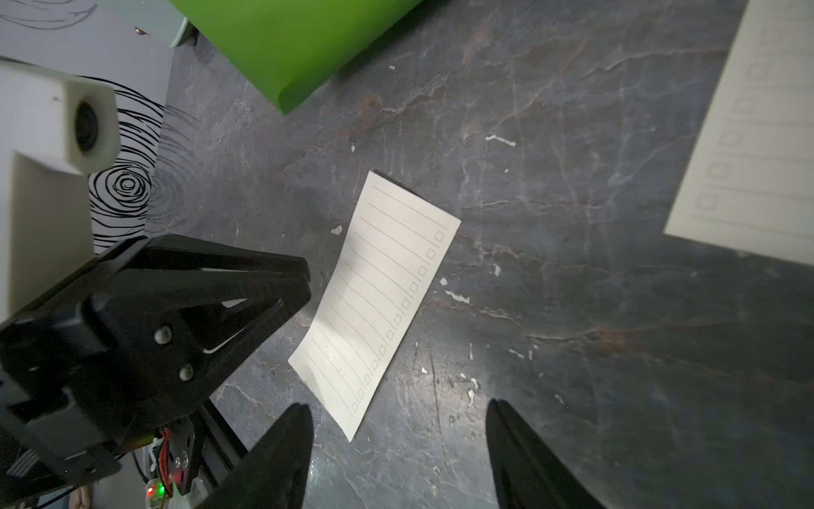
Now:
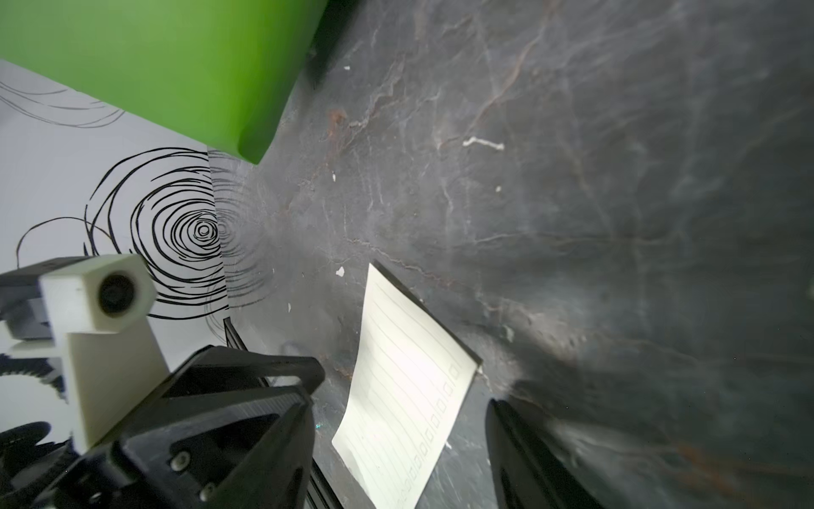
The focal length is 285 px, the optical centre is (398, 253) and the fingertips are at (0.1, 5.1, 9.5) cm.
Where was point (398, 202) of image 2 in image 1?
[418, 173]
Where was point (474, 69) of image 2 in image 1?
[503, 93]
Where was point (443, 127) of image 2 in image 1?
[471, 125]
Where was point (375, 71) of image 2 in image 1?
[420, 76]
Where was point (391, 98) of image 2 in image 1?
[430, 97]
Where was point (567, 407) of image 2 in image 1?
[530, 317]
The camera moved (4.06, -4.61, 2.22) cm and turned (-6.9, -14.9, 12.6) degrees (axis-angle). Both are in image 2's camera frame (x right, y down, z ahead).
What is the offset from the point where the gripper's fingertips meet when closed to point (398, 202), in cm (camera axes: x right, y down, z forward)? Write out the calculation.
In image 1: (418, 173)
Lens distortion: small
Corrected for the turn = (418, 173) rotated by (6.9, 14.9, -12.6) degrees = (474, 118)
Shift in y = 118 − 202 = -84 px
Pixels from centre = 118 − 253 = -135 px
Depth = (focal length × move down − pixels from centre × move ahead) ÷ shift = (285 × (-4.61) − (-135) × 2.22) ÷ (-84) = (-1313.85 − (-299.7)) ÷ (-84) = -1014.15 ÷ (-84) = 12.1 cm
Right of the camera = (x − centre x) × depth ÷ focal length = (398 − 398) × 12.1 ÷ 285 = 0.0 cm
Down from the camera = (y − centre y) × depth ÷ focal length = (202 − 253) × 12.1 ÷ 285 = -2.2 cm
From the fingertips = (right, down, depth) − fingertips = (0.0, -2.2, 12.1) − (0.1, 5.1, 9.5) = (-0.1, -7.3, 2.6) cm
Between the fingers? no
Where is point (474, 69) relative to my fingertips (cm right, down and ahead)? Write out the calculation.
In image 1: (503, 93)
Lens distortion: small
Corrected for the turn = (503, 93) rotated by (6.9, 14.9, -12.6) degrees = (559, -16)
Shift in x = 559 − 474 = 85 px
Pixels from centre = 559 − 398 = 161 px
Depth = (focal length × move right − pixels from centre × move ahead) ÷ shift = (285 × 4.06 − 161 × 2.22) ÷ 85 = (1157.1 − 357.42) ÷ 85 = 799.68 ÷ 85 = 9.4 cm
Right of the camera ≈ 2.5 cm
Down from the camera ≈ -5.7 cm
From the fingertips = (right, down, depth) − fingertips = (2.5, -5.7, 9.4) − (0.1, 5.1, 9.5) = (2.4, -10.8, -0.1) cm
Between the fingers? no
